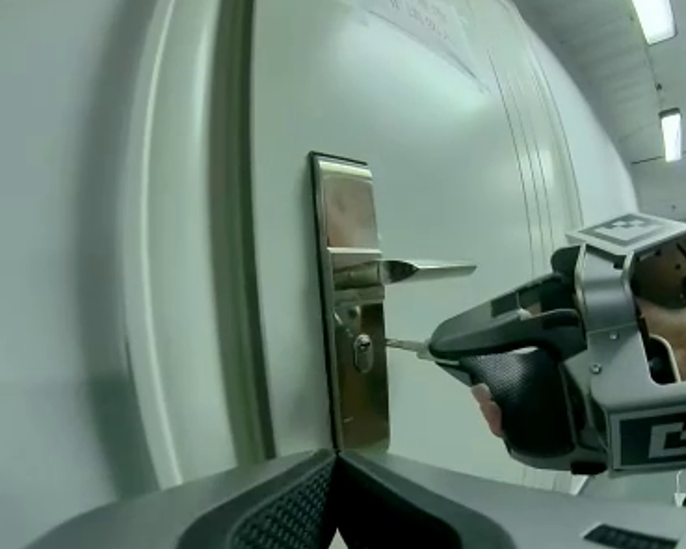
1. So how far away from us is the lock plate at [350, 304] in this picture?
266mm.
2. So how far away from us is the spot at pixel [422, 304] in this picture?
330mm.
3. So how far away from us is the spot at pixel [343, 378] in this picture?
254mm.
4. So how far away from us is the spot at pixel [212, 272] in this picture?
221mm.
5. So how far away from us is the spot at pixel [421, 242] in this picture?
340mm.
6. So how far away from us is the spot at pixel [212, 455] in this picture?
198mm.
